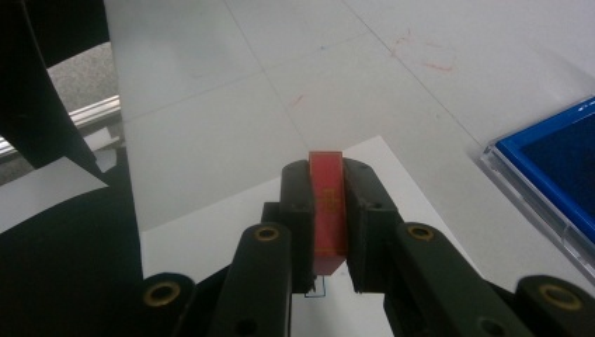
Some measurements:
1. Work out which of pixel (169, 118) and the small red stamp at (327, 207) is closer to the camera.
The small red stamp at (327, 207).
2. Next, the distance between the small red stamp at (327, 207) and pixel (299, 93).
13.4 centimeters.
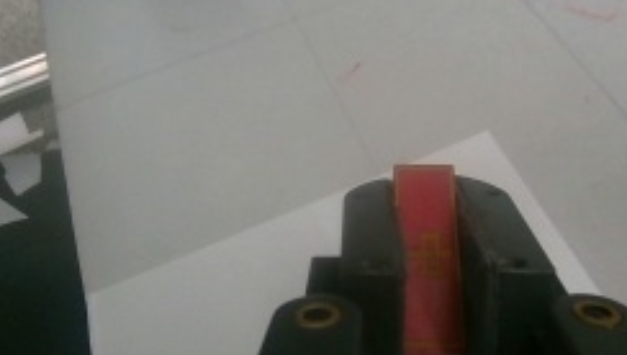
3. Work out which of pixel (525, 81) and the small red block at (427, 261) is closer to the camera.
The small red block at (427, 261).
4. Next, the distance between the small red block at (427, 261) and pixel (525, 81).
14.1 centimeters.
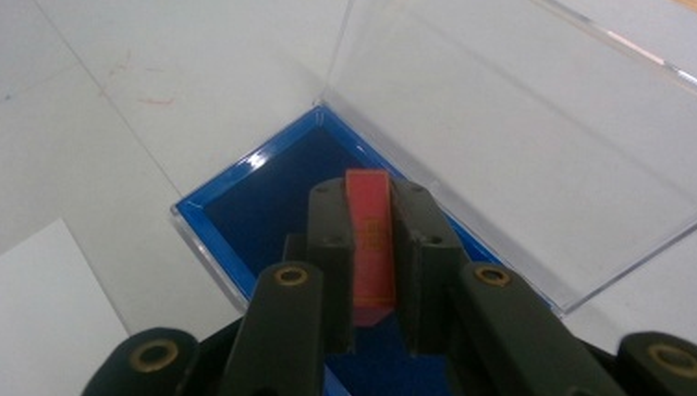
5. Work out which of the thin red card at (370, 247) and the shallow blue tray at (254, 206) is closer to the camera.
The thin red card.
6. Next, the distance between the thin red card at (370, 247) and the shallow blue tray at (254, 206).
8.4 centimeters.
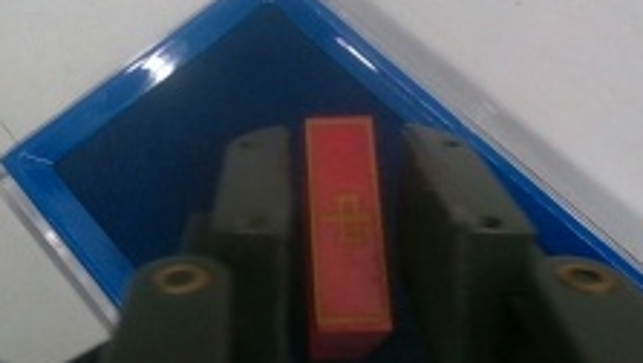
7. Work out which of pixel (56, 200) and pixel (38, 27) is closer to the camera.
Pixel (56, 200).
8. Next, the distance between pixel (286, 18) and pixel (56, 200).
6.9 centimeters.
